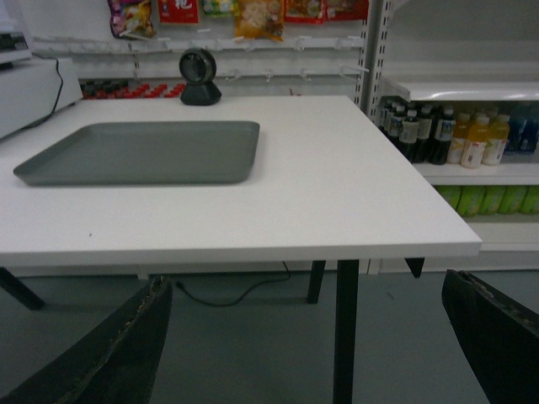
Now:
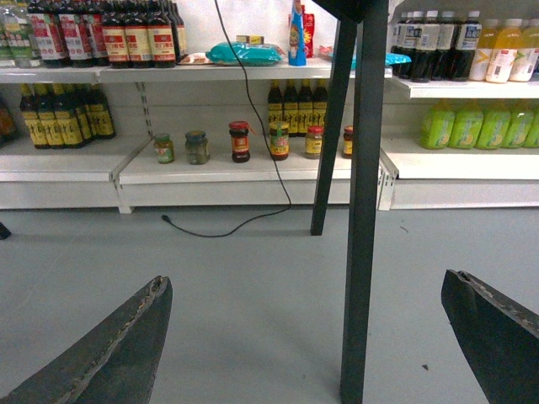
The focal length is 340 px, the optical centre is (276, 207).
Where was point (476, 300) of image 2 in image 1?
on the gripper
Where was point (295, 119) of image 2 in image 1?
hidden
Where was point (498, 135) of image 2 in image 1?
[474, 205]
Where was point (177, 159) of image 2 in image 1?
hidden
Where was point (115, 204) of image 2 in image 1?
[134, 271]
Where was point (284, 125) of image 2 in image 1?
hidden
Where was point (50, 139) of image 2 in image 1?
hidden
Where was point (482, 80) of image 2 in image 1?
[458, 163]
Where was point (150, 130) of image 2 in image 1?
hidden
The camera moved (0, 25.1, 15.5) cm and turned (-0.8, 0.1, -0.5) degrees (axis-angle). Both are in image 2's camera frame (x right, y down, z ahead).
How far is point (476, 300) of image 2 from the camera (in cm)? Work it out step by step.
In image 1: it moves with the camera, so can't triangulate
Depth by eye ≈ 8.6 cm
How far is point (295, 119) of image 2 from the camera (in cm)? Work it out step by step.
In image 1: hidden, so can't triangulate
Depth by eye ≈ 139.5 cm
